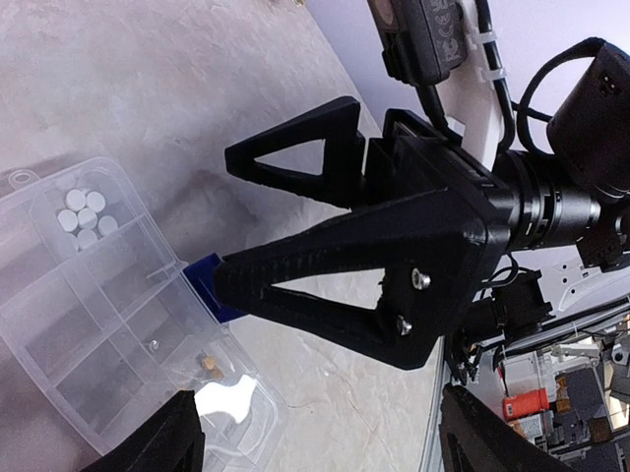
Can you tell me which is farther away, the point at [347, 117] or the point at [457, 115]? the point at [347, 117]
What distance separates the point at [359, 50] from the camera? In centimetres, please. around 57.5 centimeters
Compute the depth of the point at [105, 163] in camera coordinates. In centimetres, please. around 12.7 centimeters
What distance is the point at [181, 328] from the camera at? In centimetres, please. around 13.3 centimeters
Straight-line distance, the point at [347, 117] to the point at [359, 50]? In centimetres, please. around 49.3 centimeters
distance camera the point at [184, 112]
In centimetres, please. around 18.0 centimeters
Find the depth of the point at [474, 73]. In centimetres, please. around 11.1 centimeters
